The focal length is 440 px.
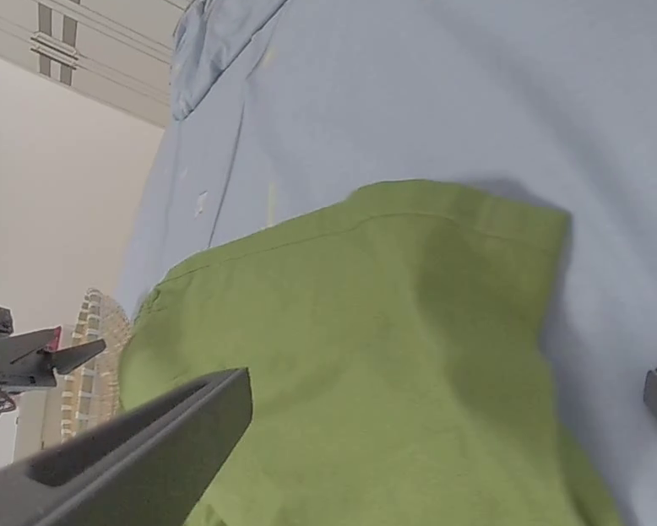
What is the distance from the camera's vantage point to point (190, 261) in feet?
1.439

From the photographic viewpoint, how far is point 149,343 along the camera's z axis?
417 millimetres

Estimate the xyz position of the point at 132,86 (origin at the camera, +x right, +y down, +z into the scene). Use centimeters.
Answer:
(-100.2, -81.0, 202.1)

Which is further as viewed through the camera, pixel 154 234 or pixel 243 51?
pixel 154 234

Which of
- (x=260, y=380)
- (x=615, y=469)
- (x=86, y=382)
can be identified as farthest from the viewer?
(x=86, y=382)

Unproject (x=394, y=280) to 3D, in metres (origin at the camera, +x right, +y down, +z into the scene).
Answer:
(0.024, 0.007, 0.160)

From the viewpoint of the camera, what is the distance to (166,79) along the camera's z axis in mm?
1906

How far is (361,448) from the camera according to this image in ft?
0.545

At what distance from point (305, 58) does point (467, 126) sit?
24.0 centimetres

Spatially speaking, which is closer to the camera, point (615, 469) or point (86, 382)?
point (615, 469)

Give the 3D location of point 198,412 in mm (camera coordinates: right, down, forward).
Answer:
(-26, 30, 89)

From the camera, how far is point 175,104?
0.961 m

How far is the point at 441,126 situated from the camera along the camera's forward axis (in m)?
0.168

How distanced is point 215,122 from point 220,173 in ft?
0.584

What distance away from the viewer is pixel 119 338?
2.005 feet

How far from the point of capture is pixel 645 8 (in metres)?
0.092

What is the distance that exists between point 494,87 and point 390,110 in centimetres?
6.9

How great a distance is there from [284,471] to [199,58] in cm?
87.3

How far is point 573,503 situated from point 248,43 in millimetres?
683

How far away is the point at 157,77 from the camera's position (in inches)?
74.71

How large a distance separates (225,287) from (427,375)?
229mm

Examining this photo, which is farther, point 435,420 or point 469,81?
point 469,81

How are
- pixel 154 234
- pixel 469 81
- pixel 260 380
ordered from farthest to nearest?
pixel 154 234
pixel 260 380
pixel 469 81
